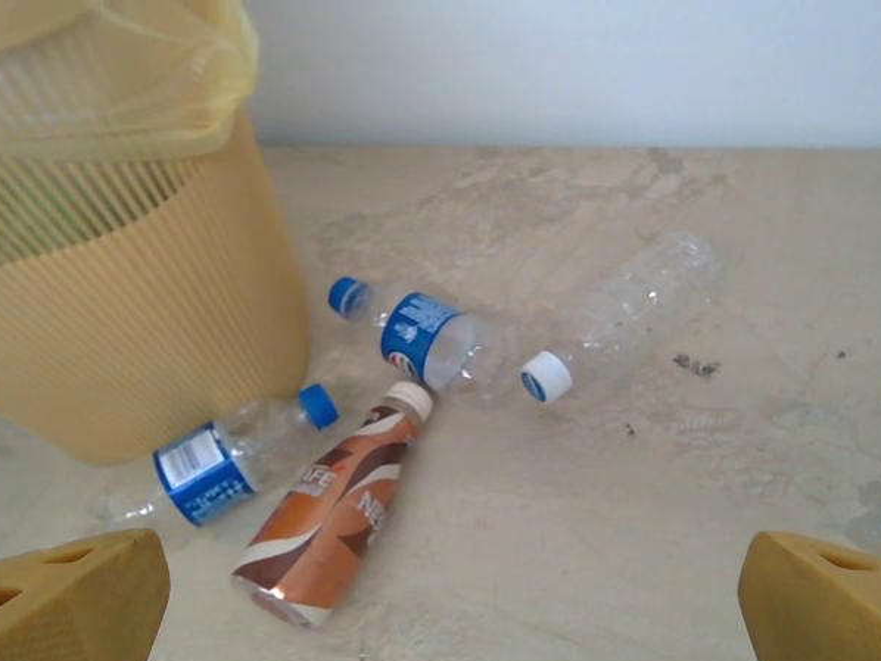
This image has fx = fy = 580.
how much up/down does the arm need to go, in the end effector's frame, to face the brown-orange bottle at (299, 563) straight on
Roughly is fine.

Offset is 163 mm down.

In this image, how far are the gripper's fingertips from the white cap at (545, 376)? Roughly is fine.

Around 289 mm to the white cap at (545, 376).

what's the side-to-side gap from the fingers to the brown-orange bottle at (299, 563)
Roughly is fine.

That's 80 mm left.

100 mm forward along the gripper axis — would that still leave it short of the brown-orange bottle at (299, 563)? Answer yes or no.

Yes

